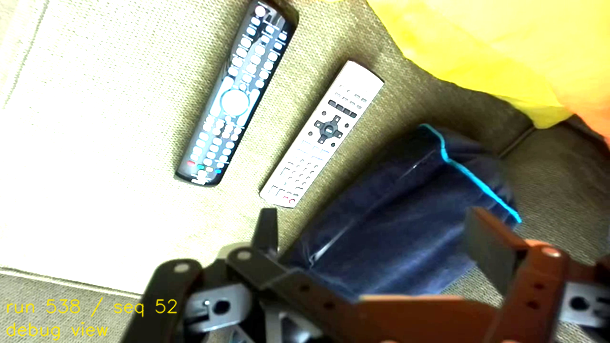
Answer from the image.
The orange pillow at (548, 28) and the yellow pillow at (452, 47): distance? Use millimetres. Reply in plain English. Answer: The segment joining the orange pillow at (548, 28) and the yellow pillow at (452, 47) has a length of 128mm.
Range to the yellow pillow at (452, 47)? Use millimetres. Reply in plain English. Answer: The z-distance from the camera to the yellow pillow at (452, 47) is 352mm.
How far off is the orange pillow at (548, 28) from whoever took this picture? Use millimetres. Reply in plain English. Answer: The camera sees the orange pillow at (548, 28) at a depth of 228mm.
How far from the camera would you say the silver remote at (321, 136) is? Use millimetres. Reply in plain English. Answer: From the lens, the silver remote at (321, 136) is about 394mm away.
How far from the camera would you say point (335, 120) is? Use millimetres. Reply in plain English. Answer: Point (335, 120) has a depth from the camera of 386mm.
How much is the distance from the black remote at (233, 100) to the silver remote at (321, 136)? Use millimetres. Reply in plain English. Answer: In the real scene, the black remote at (233, 100) and the silver remote at (321, 136) are separated by 107mm, point to point.
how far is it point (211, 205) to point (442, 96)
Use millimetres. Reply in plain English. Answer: In the real scene, point (211, 205) and point (442, 96) are separated by 314mm, point to point.
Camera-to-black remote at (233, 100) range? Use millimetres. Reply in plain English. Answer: From the viewpoint of this photo, the black remote at (233, 100) is 338mm away.
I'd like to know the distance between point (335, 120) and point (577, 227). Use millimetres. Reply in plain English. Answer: Measured in 3D, the distance from point (335, 120) to point (577, 227) is 297mm.
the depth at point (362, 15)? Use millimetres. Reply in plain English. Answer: From the look of it, point (362, 15) is 356mm from the camera.
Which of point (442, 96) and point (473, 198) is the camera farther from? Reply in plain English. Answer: Of point (442, 96) and point (473, 198), the one with the larger depth is point (442, 96).
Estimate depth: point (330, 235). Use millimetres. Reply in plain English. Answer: Along the camera's viewing axis, point (330, 235) is 427mm out.
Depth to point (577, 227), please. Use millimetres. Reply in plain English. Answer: From the viewpoint of this photo, point (577, 227) is 393mm away.
